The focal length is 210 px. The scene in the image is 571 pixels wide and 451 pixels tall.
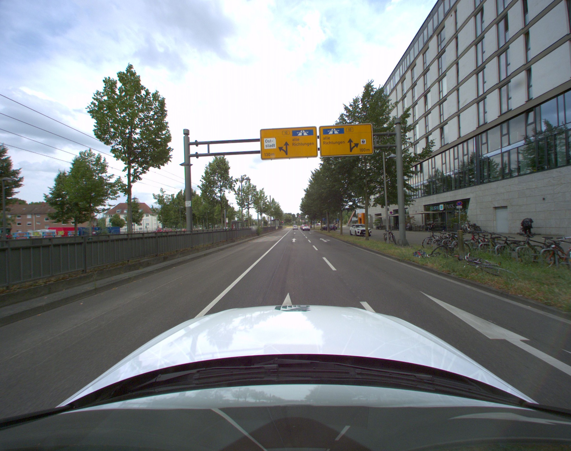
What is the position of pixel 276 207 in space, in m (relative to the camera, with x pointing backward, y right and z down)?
(-57.76, -3.44, -4.48)

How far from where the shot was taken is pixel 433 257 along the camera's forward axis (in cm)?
742

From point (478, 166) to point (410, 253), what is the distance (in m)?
20.3

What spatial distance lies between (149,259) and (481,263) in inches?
407

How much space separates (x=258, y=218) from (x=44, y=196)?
2628 centimetres

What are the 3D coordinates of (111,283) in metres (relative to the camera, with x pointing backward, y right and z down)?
(-5.47, -4.56, 1.50)

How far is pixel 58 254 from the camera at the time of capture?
4.92 meters

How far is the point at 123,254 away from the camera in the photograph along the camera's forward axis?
6758 mm

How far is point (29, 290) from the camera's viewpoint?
421 centimetres

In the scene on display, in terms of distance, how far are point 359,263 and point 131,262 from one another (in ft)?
26.3

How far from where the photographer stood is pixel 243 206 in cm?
2748

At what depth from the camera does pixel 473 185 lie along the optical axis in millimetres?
22366

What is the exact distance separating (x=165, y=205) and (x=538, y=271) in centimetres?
3155

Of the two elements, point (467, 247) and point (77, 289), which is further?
point (467, 247)

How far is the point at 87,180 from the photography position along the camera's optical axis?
1709 cm

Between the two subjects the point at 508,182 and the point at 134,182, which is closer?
the point at 134,182

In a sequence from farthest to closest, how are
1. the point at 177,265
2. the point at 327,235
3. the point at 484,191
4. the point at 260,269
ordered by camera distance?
the point at 327,235 > the point at 484,191 > the point at 177,265 > the point at 260,269

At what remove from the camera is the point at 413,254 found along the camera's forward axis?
895 cm

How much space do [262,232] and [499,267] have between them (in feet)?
102

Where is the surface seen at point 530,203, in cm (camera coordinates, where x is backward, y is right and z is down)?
(-1707, 1924, -166)

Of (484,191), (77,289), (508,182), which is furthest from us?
(484,191)

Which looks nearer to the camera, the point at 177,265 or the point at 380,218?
the point at 177,265

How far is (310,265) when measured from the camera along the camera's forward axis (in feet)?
25.7
